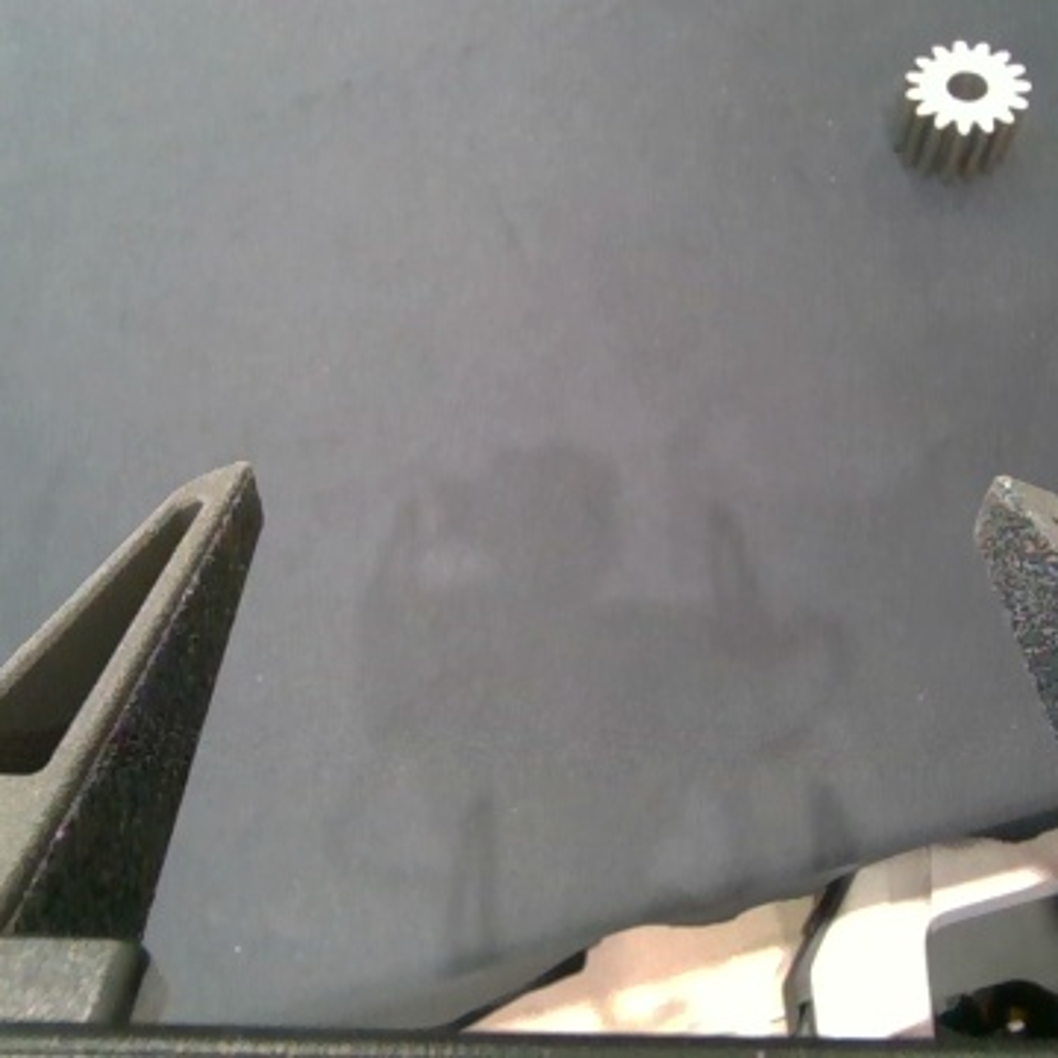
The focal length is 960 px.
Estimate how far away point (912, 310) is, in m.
0.338
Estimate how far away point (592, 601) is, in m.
0.314
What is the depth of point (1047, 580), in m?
0.109
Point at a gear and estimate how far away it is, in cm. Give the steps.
Location: (968, 89)
Opposite edges: (902, 100), (1018, 120)
Apparent size = √((1018 - 902)² + (120 - 100)²) = 118 px
True size ≈ 4.0 cm
Depth = focal length · true size / apparent size = 960 · 4.0 / 118 = 32.5 cm
